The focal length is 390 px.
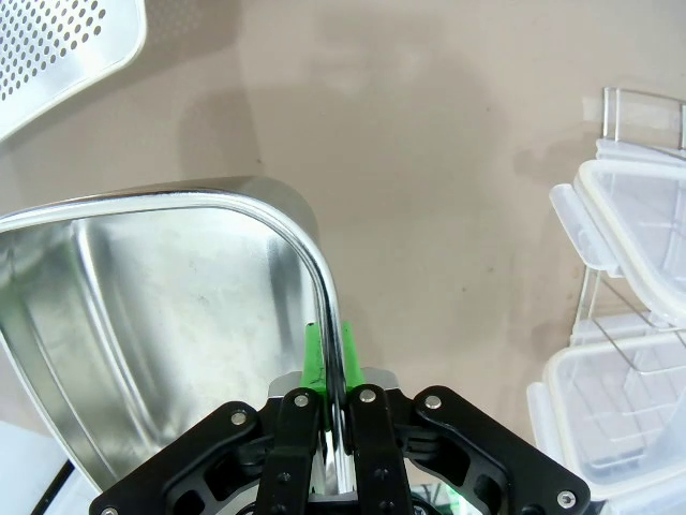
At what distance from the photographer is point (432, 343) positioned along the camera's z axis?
0.332 meters

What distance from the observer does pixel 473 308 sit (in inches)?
12.31

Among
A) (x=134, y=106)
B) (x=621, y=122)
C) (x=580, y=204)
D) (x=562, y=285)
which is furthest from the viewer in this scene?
(x=562, y=285)

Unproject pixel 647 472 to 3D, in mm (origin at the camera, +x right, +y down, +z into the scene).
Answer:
(220, 149, 189)

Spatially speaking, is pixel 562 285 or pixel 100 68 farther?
pixel 562 285

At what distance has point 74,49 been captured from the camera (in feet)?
0.746

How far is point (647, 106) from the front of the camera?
0.221 meters

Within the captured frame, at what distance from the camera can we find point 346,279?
12.28 inches

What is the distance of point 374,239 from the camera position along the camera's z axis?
0.295 meters

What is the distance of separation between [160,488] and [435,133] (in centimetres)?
25.5

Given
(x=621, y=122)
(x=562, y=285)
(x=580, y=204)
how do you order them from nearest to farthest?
(x=580, y=204) → (x=621, y=122) → (x=562, y=285)

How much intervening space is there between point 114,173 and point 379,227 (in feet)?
0.754

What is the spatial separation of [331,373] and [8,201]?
1.400 feet

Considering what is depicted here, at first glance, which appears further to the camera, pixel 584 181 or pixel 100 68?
pixel 100 68

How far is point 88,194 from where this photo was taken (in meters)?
0.301

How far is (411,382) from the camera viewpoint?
353mm

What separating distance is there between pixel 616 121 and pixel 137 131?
37.6cm

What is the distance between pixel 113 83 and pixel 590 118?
372 millimetres

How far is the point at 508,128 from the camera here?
0.813 feet

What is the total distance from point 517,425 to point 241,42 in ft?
1.442

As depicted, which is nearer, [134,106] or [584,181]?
[584,181]

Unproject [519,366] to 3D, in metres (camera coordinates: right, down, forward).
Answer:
(0.166, 0.095, 0.335)

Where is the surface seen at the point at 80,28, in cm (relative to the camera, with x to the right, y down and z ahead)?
(-21.0, -19.0, 21.9)
